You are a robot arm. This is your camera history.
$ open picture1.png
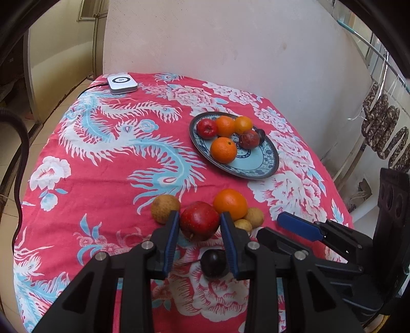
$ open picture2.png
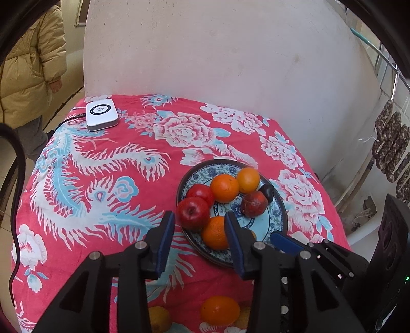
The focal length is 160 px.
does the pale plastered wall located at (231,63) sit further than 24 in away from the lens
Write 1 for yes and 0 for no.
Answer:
0
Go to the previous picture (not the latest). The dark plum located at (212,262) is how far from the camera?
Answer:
~4.2 in
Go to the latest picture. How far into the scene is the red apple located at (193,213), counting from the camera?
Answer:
~5.2 in
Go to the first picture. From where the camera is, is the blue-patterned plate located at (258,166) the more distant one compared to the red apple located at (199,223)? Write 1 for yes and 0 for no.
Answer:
1
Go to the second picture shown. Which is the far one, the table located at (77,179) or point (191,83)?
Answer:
point (191,83)
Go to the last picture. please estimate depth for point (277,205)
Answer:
~7.9 in
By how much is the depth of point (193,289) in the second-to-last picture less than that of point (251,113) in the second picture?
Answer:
12.1 in
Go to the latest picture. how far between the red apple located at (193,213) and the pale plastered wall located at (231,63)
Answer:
~13.6 in
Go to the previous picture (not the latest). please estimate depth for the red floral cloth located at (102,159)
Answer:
~6.4 in
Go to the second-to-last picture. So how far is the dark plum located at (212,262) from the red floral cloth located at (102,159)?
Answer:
~6.3 in
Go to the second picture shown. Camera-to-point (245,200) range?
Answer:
~6.9 in
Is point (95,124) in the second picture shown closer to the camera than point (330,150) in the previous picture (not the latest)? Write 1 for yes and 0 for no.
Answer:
1
